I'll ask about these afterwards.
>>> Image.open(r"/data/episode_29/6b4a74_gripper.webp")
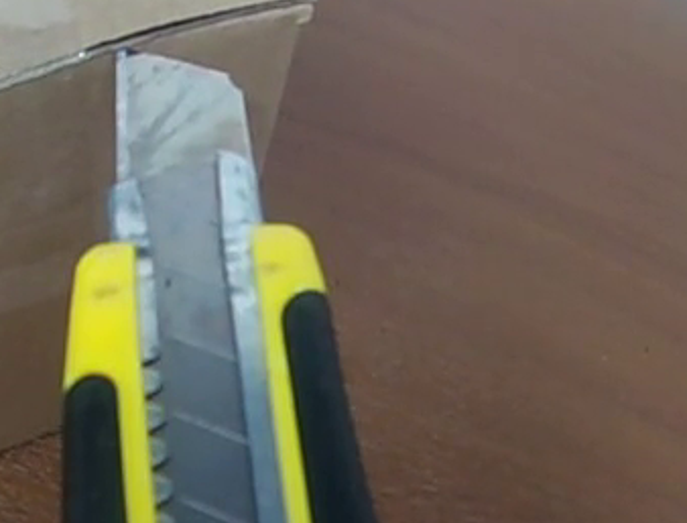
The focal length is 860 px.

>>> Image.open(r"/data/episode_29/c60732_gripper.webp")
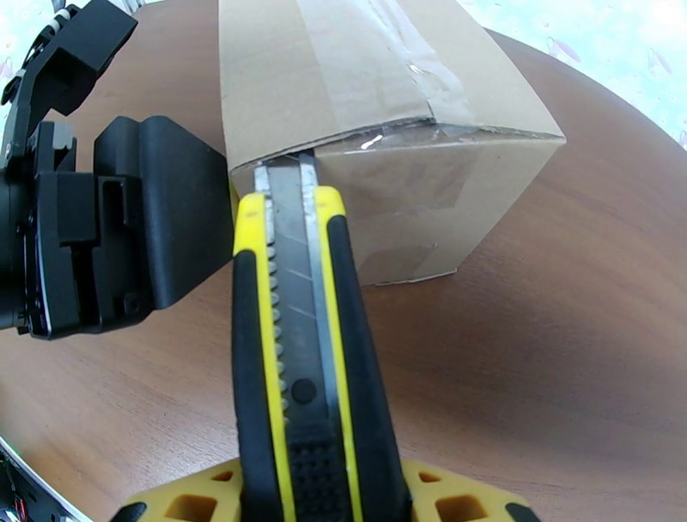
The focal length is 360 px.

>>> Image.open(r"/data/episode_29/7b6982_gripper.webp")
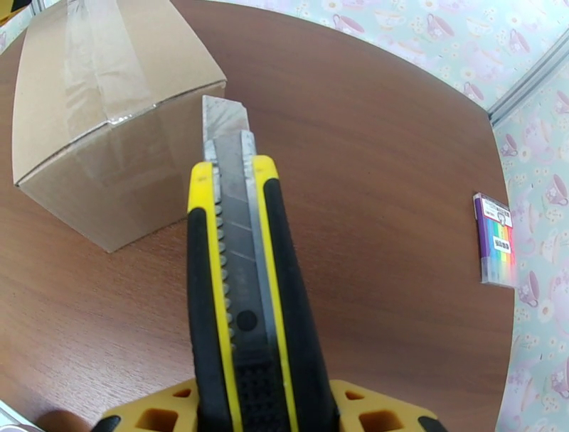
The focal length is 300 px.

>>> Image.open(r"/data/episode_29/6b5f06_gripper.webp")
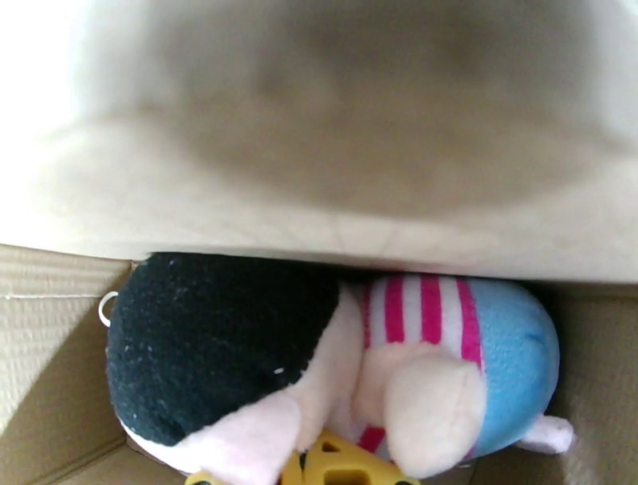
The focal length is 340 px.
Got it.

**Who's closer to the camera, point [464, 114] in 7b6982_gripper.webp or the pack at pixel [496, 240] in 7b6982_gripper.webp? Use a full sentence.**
Measured from the camera, the closer of point [464, 114] in 7b6982_gripper.webp and the pack at pixel [496, 240] in 7b6982_gripper.webp is the pack at pixel [496, 240] in 7b6982_gripper.webp.

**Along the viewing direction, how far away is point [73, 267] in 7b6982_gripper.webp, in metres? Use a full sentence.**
The photo places point [73, 267] in 7b6982_gripper.webp at a depth of 0.246 m.

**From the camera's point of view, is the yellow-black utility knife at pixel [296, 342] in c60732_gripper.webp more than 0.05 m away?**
yes

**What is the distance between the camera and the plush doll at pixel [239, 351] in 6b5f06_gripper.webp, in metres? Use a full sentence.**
The estimated depth of the plush doll at pixel [239, 351] in 6b5f06_gripper.webp from the camera is 0.077 m.

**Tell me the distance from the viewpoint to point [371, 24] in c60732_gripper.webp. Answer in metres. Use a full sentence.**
From where the picture was taken, point [371, 24] in c60732_gripper.webp is about 0.114 m away.

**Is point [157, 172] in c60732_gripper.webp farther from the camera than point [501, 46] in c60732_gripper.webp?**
no

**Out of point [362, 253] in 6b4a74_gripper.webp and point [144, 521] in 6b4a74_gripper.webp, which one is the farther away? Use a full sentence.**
Comparing point [362, 253] in 6b4a74_gripper.webp with point [144, 521] in 6b4a74_gripper.webp, the object at greater depth is point [362, 253] in 6b4a74_gripper.webp.

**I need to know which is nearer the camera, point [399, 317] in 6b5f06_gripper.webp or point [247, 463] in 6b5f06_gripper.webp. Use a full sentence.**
Out of point [399, 317] in 6b5f06_gripper.webp and point [247, 463] in 6b5f06_gripper.webp, closest to the camera is point [247, 463] in 6b5f06_gripper.webp.

